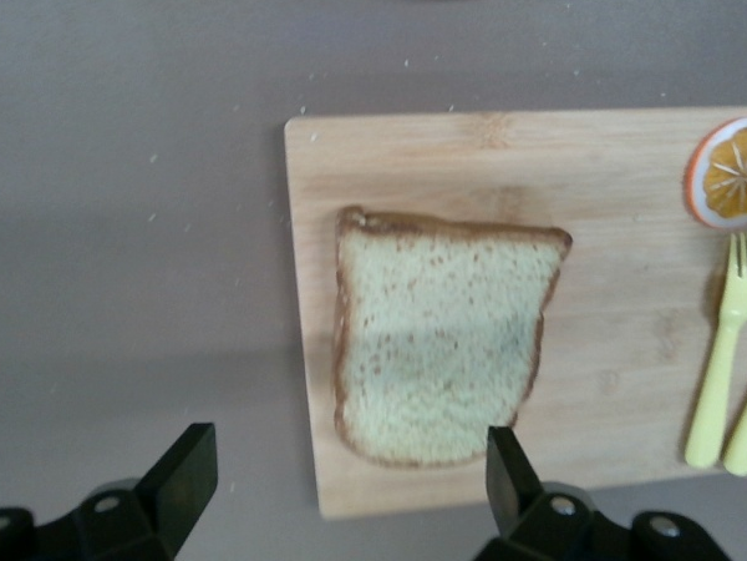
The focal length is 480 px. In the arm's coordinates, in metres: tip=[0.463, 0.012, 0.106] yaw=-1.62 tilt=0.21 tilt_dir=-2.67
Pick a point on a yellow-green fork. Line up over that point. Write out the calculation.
Yellow-green fork: at (722, 342)
Spot straight below the gripper: (345, 323)
Gap right in the image: about 0.222 m
Gap up in the image: about -0.025 m
Image right, in the arm's axes = (cos(yaw), sin(yaw)) = (cos(-1.62), sin(-1.62)) = (-0.049, -0.999)
Image up, in the arm's axes = (-sin(yaw), cos(yaw)) = (0.999, -0.049)
Move = gap right * image right + gap up * image up = 0.222 * (-0.049, -0.999) + (-0.025) * (0.999, -0.049) = (-0.036, -0.221) m
Goal = tip + move = (0.463, 0.012) + (-0.036, -0.221) = (0.427, -0.209) m
Length of the move = sqrt((-0.036)^2 + (-0.221)^2) = 0.224 m
Lined up before the move (within 0.02 m)? 0.224 >= 0.02, so no
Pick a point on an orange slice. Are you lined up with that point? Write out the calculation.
Orange slice: at (736, 170)
Spot straight below the gripper: (345, 323)
Gap right in the image: about 0.205 m
Gap up in the image: about 0.076 m
Image right, in the arm's axes = (cos(yaw), sin(yaw)) = (cos(-1.62), sin(-1.62)) = (-0.049, -0.999)
Image up, in the arm's axes = (-sin(yaw), cos(yaw)) = (0.999, -0.049)
Move = gap right * image right + gap up * image up = 0.205 * (-0.049, -0.999) + 0.076 * (0.999, -0.049) = (0.066, -0.209) m
Goal = tip + move = (0.463, 0.012) + (0.066, -0.209) = (0.529, -0.197) m
Length of the move = sqrt(0.066^2 + (-0.209)^2) = 0.219 m
Lined up (within 0.02 m)? 0.219 >= 0.02, so no
